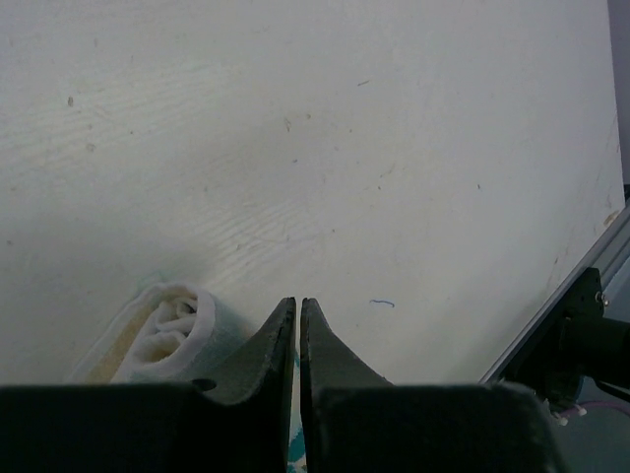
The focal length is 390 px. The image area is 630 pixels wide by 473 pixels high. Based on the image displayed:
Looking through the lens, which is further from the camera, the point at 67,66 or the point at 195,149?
the point at 195,149

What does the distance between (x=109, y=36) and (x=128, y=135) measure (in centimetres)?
4.0

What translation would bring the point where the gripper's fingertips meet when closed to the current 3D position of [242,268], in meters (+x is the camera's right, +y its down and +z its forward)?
(-0.033, -0.009, 0.055)

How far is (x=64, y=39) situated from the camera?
0.150 meters

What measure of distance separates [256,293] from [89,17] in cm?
14.4

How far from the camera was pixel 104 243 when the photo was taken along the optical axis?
16.4 centimetres

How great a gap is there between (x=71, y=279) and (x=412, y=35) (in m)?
0.250

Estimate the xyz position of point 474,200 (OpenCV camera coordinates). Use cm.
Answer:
(12.7, -3.2, 31.6)

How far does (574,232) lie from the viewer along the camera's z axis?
0.432 metres

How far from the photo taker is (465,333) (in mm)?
325

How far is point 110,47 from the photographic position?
16.0cm

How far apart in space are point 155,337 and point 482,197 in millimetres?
271

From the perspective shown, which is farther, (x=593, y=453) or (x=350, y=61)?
(x=593, y=453)

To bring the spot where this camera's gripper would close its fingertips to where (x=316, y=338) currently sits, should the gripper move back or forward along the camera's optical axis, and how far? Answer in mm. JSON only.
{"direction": "back", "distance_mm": 47}

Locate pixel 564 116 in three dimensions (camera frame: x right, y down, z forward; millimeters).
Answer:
(252, -127, 394)

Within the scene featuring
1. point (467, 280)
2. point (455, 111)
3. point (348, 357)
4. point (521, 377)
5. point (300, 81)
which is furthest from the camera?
point (521, 377)

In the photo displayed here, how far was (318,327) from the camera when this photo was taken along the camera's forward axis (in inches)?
4.32

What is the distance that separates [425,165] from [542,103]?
0.181 metres

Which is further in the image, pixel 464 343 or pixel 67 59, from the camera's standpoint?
pixel 464 343

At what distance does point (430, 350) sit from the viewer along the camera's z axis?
11.79 inches

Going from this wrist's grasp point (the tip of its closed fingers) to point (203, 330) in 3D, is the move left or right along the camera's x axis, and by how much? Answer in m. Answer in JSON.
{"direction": "left", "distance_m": 0.033}

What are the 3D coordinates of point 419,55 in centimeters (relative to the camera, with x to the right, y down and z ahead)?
(6.9, -12.8, 26.6)

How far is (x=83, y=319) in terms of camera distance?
162 mm

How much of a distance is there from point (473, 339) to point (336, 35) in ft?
0.870

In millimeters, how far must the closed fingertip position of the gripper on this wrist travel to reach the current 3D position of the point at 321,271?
84

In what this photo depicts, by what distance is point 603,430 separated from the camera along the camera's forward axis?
0.518m

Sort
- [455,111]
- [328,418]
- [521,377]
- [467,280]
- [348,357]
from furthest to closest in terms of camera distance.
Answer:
[521,377], [467,280], [455,111], [348,357], [328,418]
